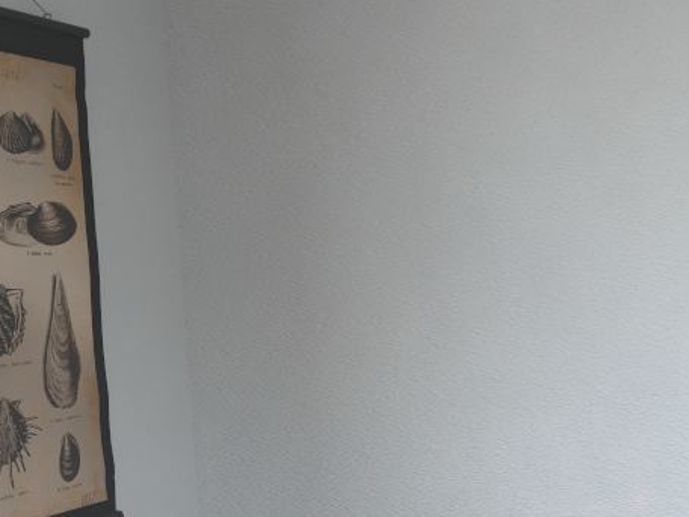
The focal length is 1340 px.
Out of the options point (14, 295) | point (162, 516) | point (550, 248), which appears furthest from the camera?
point (162, 516)

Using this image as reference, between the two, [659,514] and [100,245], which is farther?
[100,245]

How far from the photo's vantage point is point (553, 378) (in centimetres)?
308

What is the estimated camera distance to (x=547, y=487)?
3088 mm

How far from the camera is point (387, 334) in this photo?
327 centimetres

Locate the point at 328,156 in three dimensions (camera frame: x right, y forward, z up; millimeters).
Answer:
(-37, 3335, 249)

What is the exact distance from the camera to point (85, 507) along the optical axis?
9.93ft

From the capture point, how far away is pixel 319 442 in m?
3.35

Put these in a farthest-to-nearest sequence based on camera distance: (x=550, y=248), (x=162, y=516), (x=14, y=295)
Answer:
(x=162, y=516)
(x=550, y=248)
(x=14, y=295)

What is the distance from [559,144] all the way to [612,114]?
0.14 metres

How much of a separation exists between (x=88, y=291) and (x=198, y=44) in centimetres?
76

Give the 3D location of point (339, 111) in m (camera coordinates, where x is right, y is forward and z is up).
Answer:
(-0.01, 3.32, 0.36)

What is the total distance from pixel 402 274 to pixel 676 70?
80 centimetres

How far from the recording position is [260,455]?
3423 millimetres

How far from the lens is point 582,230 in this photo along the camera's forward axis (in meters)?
3.05

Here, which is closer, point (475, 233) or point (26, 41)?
point (26, 41)

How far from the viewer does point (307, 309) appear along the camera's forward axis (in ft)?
11.0

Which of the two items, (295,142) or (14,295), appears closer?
(14,295)

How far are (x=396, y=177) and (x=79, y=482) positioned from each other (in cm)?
103

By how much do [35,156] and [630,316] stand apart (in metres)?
1.36

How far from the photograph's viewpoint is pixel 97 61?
3271mm

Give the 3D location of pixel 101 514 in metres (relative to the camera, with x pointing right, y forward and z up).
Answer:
(-0.55, 3.08, -0.59)

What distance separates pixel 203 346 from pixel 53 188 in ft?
2.19
